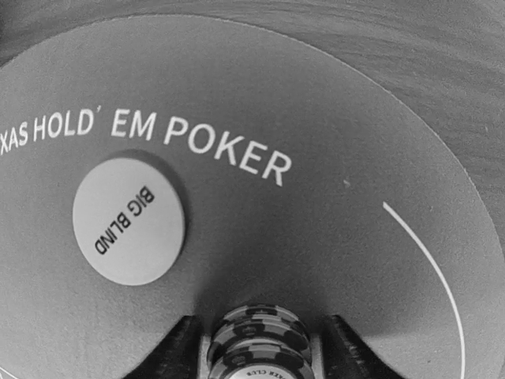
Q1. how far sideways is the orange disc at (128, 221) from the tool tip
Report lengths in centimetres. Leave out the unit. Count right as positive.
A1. -5.0

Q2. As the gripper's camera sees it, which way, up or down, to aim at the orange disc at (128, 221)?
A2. up

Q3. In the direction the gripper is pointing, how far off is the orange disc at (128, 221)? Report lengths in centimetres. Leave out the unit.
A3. 1.7

